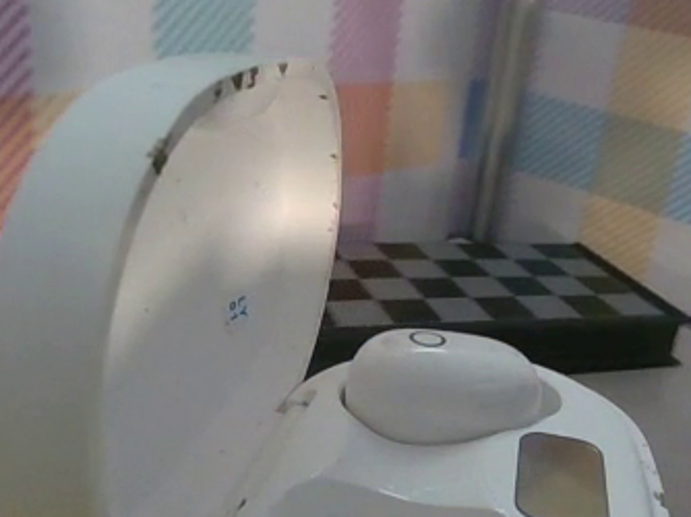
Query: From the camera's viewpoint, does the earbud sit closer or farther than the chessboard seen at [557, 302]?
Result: closer
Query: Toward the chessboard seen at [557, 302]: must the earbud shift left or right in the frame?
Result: right
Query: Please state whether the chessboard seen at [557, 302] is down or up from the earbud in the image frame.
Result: up
